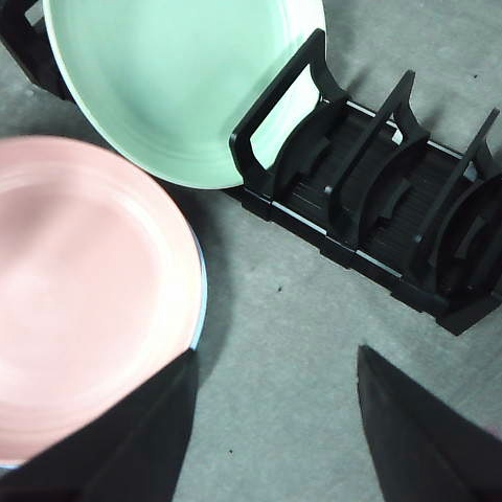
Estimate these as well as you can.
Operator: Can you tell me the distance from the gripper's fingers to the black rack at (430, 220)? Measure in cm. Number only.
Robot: 16.5
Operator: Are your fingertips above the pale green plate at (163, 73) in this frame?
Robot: no
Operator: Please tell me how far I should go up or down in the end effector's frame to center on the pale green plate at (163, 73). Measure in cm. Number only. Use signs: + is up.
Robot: 6.7
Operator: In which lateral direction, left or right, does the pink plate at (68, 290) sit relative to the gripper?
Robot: left
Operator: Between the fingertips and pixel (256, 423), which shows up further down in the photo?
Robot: pixel (256, 423)
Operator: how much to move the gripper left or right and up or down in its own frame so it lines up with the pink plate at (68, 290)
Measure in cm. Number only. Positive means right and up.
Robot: (-14.5, -7.5)
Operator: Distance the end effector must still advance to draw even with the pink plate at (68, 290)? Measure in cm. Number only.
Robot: 19.5
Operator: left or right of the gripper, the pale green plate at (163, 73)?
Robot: left
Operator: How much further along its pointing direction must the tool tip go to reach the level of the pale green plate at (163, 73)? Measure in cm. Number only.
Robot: 22.5
